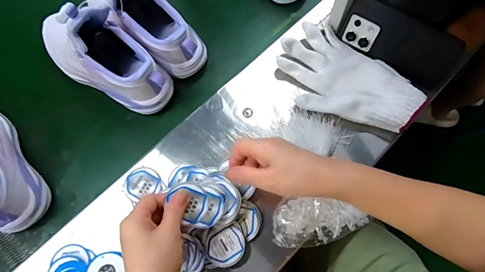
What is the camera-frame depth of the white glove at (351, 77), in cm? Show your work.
Opposite edges: (281, 40), (406, 124)
True span across the line of sight ≈ 21.7 cm
Apparent span = sqrt((406 - 281)^2 + (124 - 40)^2) = 151 px
Focal length ≈ 330 px
Depth = focal length * true span / apparent span = 330 * 21.7 / 151 = 47.4 cm
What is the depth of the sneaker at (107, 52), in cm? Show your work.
Opposite edges: (60, 7), (156, 112)
True span across the line of sight ≈ 19.9 cm
Apparent span = sqrt((156 - 60)^2 + (112 - 7)^2) = 142 px
Depth = focal length * true span / apparent span = 330 * 19.9 / 142 = 46.2 cm
